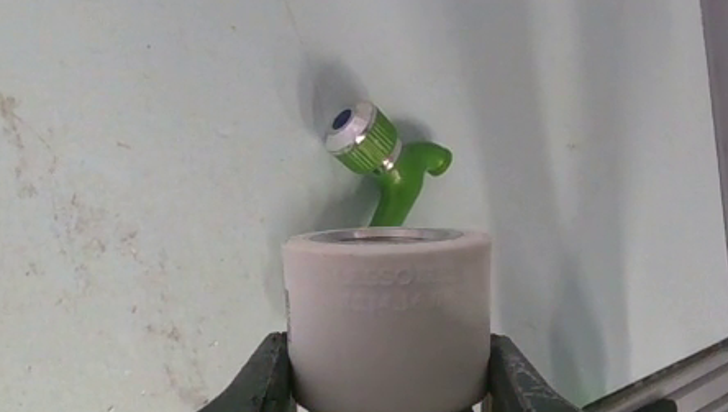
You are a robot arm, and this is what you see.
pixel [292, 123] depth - 429mm.
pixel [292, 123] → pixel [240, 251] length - 83mm.
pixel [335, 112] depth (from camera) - 445mm.
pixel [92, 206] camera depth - 366mm.
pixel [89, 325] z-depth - 360mm.
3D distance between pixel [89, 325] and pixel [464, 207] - 256mm.
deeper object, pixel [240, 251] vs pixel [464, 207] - Pixel [464, 207].
